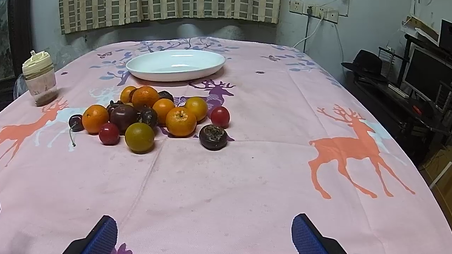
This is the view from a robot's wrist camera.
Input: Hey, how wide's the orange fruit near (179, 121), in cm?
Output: 4.1cm
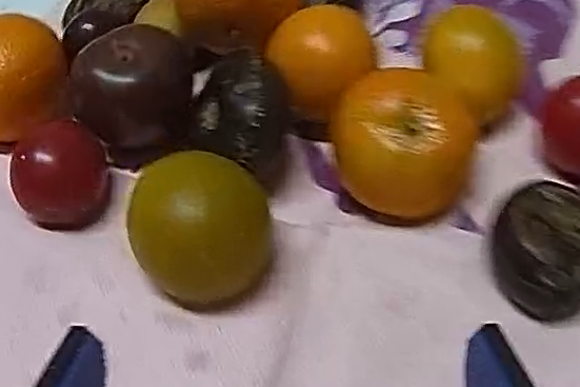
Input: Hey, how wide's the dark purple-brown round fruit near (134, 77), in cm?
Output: 3.9cm
